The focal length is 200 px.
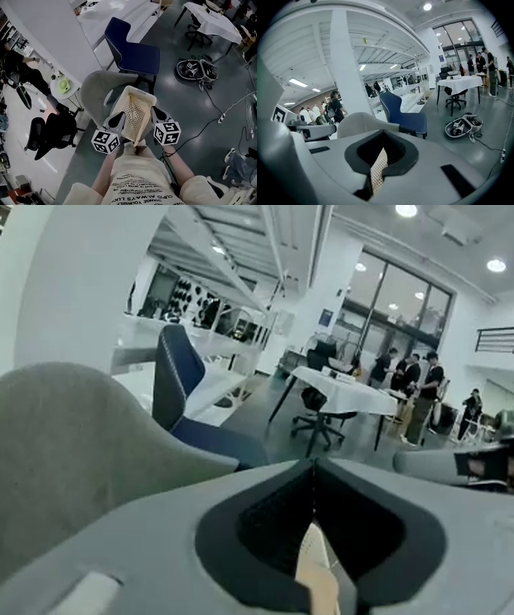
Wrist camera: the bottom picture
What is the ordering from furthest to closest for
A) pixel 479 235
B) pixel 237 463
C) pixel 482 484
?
pixel 479 235
pixel 237 463
pixel 482 484

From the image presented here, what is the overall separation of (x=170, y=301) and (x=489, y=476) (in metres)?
6.576

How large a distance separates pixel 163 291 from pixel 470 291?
30.881 ft

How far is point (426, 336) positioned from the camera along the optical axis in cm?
430.5

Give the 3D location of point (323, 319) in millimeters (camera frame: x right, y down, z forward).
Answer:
(1593, -2249, 4556)

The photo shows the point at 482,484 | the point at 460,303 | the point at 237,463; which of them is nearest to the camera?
the point at 482,484

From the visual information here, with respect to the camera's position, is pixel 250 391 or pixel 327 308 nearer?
pixel 250 391

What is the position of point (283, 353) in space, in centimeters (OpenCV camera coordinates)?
(62.8, -137.7, 485.5)

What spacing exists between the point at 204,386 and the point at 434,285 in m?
6.800

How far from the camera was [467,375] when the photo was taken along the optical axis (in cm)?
403.0

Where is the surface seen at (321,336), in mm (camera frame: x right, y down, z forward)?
(1562, -1789, 4637)

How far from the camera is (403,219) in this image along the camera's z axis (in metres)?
2.807

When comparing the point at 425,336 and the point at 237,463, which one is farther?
the point at 425,336

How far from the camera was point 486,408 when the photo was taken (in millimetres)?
3876

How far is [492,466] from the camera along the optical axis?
0.298ft

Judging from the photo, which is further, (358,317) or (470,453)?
(358,317)

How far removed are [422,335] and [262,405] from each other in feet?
17.103

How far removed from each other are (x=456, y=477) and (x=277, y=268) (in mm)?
1978

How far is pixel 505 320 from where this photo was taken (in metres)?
2.666

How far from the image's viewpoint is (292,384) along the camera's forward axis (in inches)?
83.84

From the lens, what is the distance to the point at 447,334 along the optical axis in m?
3.886

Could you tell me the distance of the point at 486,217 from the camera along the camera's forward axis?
127.2 centimetres

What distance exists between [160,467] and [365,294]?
5858 mm
